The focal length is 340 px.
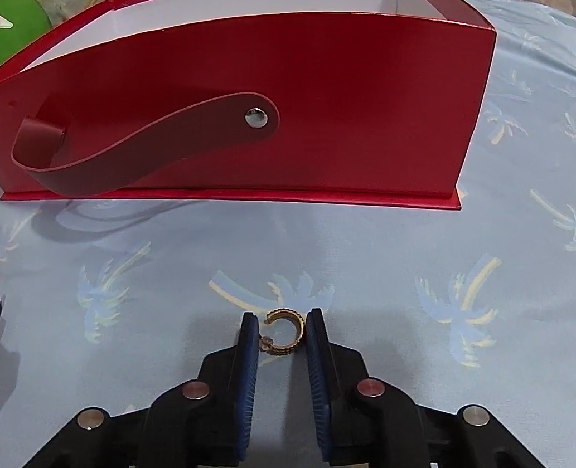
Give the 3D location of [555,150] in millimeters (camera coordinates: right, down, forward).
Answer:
(192, -61, 188)

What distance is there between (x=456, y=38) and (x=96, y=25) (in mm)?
363

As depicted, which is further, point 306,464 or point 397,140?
point 397,140

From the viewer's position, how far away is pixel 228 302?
0.455ft

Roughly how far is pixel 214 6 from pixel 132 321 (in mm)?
325

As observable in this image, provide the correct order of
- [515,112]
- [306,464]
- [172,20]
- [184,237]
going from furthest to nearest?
[172,20] → [515,112] → [184,237] → [306,464]

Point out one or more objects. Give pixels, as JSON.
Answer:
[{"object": "gold hoop earring", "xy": [281, 331]}]

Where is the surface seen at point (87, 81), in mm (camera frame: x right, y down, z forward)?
(-93, -72, 131)

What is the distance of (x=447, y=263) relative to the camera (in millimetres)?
141

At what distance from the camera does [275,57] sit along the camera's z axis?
0.12 metres

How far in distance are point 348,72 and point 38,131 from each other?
0.15 meters

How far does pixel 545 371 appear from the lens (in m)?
0.10

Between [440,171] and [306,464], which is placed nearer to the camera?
[306,464]

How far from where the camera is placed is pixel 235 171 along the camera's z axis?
0.17 metres

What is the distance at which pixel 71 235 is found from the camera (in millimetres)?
173

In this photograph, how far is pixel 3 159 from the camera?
0.584 feet

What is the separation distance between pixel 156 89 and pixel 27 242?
0.441 feet

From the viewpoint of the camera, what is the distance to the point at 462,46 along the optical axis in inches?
3.99
